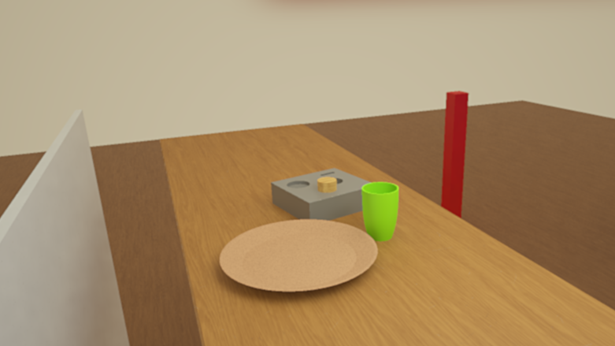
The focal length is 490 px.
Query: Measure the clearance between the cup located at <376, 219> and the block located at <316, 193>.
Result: 84 millimetres
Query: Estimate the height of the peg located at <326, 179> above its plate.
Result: 20 millimetres
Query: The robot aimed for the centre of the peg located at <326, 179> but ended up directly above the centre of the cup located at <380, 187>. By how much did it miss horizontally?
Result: 155 millimetres
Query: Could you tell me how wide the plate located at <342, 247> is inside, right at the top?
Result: 244 millimetres
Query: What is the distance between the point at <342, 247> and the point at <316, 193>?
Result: 167 millimetres
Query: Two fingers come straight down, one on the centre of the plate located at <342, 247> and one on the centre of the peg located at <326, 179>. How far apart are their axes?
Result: 212 millimetres
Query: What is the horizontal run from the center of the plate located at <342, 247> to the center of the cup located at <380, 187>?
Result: 161 millimetres
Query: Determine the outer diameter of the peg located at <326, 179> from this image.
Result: 38 millimetres
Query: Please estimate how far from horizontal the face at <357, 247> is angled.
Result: 23 deg
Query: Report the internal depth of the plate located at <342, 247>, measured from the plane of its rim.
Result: 14 millimetres
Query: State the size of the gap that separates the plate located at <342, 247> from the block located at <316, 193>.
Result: 12 millimetres
